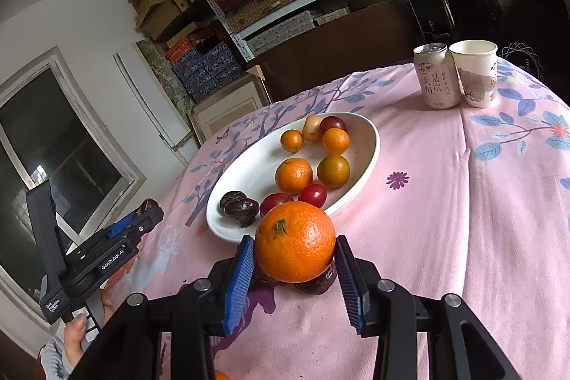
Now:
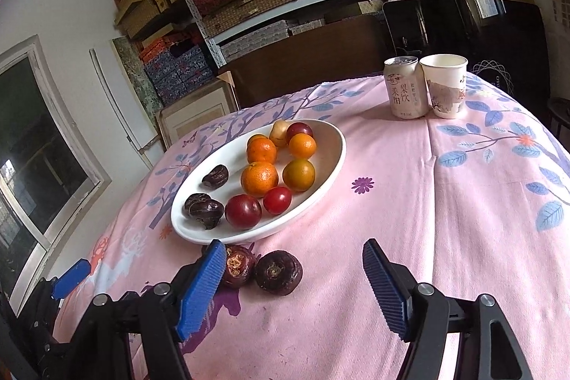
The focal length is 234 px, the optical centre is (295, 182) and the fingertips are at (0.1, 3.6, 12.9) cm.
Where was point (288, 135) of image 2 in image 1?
[321, 130]
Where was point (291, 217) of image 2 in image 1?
[326, 214]
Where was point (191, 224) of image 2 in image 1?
[227, 222]
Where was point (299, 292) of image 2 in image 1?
[333, 291]
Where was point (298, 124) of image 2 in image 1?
[330, 118]
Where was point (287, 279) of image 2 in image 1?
[322, 279]
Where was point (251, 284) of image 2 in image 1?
[287, 283]
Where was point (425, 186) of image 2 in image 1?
[460, 181]
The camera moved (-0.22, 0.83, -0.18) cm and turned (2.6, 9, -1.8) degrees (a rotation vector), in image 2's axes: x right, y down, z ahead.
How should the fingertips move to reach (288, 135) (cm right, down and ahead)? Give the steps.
Match in image 1: (321, 130)
Lens distortion: small
Without the rotation = (321, 130) rotated by (-2.6, -9, 1.8) degrees = (285, 142)
Disparity in y = 142 - 135 = 7 px, too small to triangulate
Depth ≈ 33.7 cm
Right of the camera = (x - centre x) * depth / focal length = (288 - 295) * 33.7 / 234 = -1.0 cm
Down from the camera = (y - centre y) * depth / focal length = (135 - 182) * 33.7 / 234 = -6.8 cm
From the fingertips = (right, down, depth) - fingertips = (-1.0, -6.8, 33.7) - (0.1, 3.6, 12.9) = (-1.1, -10.4, 20.8) cm
Between the fingers? no
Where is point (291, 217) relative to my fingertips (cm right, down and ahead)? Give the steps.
Match in image 1: (326, 214)
Lens distortion: small
Without the rotation = (326, 214) rotated by (-2.6, -9, 1.8) degrees = (288, 225)
Disparity in y = 225 - 217 = 8 px, too small to triangulate
Depth ≈ 20.4 cm
Right of the camera = (x - centre x) * depth / focal length = (291 - 295) * 20.4 / 234 = -0.3 cm
Down from the camera = (y - centre y) * depth / focal length = (217 - 182) * 20.4 / 234 = 3.1 cm
From the fingertips = (right, down, depth) - fingertips = (-0.3, 3.1, 20.4) - (0.1, 3.6, 12.9) = (-0.4, -0.5, 7.5) cm
Between the fingers? no
